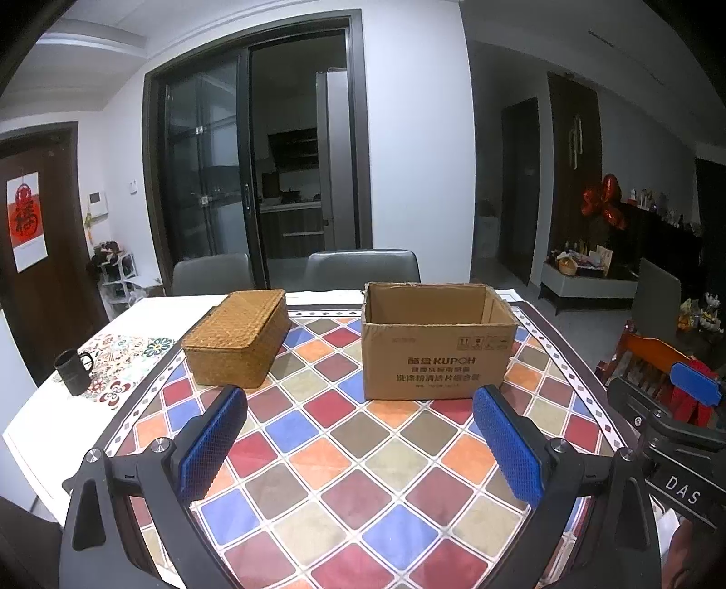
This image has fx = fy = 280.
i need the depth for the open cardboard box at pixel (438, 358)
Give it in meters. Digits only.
0.392
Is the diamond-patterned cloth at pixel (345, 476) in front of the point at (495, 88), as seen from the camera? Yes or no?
yes
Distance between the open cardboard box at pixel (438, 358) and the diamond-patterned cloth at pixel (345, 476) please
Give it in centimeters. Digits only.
21.2
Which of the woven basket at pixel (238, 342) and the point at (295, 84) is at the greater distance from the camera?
point at (295, 84)
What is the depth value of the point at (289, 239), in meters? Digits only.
3.503
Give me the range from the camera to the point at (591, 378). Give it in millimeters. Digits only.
415
